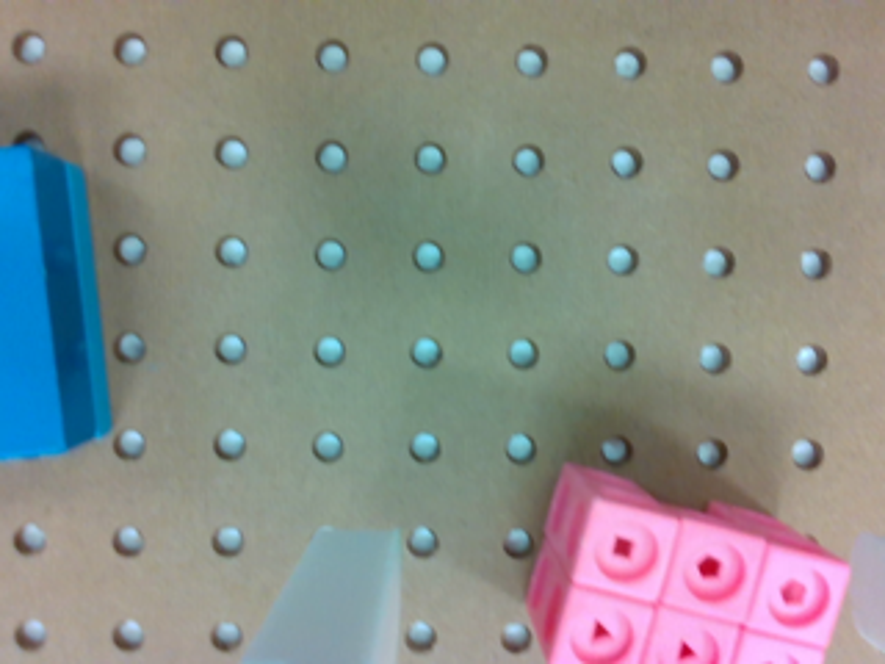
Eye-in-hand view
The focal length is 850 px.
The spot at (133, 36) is 0 cm above the table.
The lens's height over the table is 21 cm.
